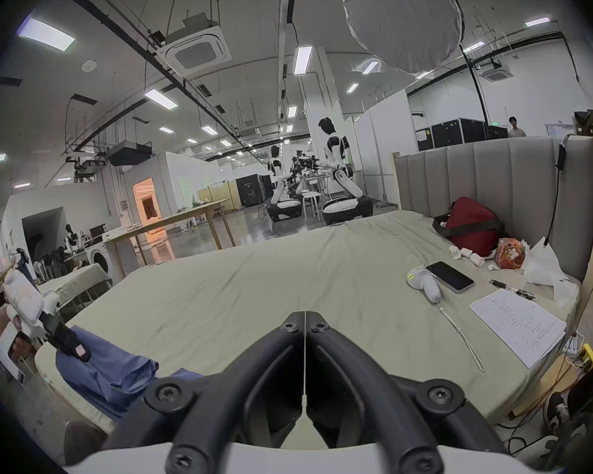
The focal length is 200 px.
Taking the spot at (410,367) as the reference, the spot at (176,186) is farther away by 5.9 m.
Taking the spot at (240,83) as the reference, the spot at (226,192) is farther away by 2.0 m.
Taking the spot at (349,169) as the reference, the spot at (384,75) is farther away by 3.0 m.
The estimated depth of the spot at (337,214) from the camera is 2.5 m.
From the spot at (384,75) to the spot at (410,367) it is 9.0 m.
In the real scene, the spot at (337,214) and the spot at (349,169) are separated by 0.7 m, point to point.
